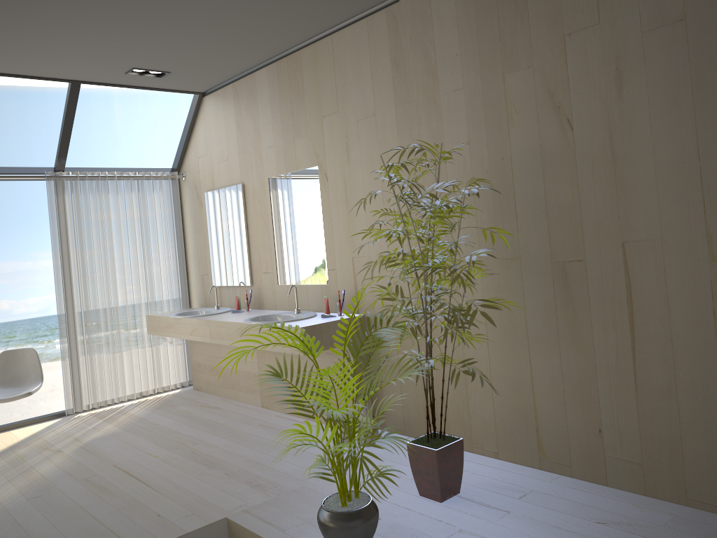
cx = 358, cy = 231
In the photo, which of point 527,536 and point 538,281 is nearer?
point 527,536

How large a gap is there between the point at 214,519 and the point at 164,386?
306 cm

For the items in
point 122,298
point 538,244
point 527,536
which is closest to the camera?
point 527,536

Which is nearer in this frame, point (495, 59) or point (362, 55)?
point (495, 59)

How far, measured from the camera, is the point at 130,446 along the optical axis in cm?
430

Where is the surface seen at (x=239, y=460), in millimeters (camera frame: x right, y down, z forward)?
(-730, 1407, 3813)

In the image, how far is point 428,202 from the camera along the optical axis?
10.00ft

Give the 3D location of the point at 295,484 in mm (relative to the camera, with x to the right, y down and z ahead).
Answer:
(-339, 1366, 3354)

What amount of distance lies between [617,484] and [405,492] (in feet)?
3.32

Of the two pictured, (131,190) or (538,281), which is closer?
(538,281)

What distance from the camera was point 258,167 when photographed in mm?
5088

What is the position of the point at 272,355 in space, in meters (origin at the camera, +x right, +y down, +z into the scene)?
(-0.67, 0.97, 4.85)

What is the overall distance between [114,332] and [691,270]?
473 centimetres

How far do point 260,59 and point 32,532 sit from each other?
345cm

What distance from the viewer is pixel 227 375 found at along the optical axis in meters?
5.41

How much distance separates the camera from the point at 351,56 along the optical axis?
4.16m

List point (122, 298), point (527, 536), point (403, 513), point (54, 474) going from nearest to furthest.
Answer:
1. point (527, 536)
2. point (403, 513)
3. point (54, 474)
4. point (122, 298)

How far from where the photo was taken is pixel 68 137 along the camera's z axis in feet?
17.3

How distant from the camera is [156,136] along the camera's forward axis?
15642 millimetres

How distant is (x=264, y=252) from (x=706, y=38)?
11.5 feet

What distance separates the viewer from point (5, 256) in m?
14.0

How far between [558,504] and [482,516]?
1.19ft

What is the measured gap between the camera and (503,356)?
133 inches
